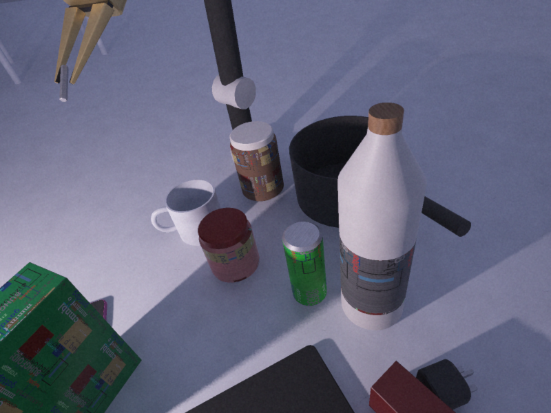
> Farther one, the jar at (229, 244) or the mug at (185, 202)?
mug
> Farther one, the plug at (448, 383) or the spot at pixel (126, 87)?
spot at pixel (126, 87)
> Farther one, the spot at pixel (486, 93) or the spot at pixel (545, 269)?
spot at pixel (486, 93)
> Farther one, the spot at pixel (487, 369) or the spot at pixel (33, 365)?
spot at pixel (487, 369)
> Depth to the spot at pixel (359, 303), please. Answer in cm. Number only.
45.6
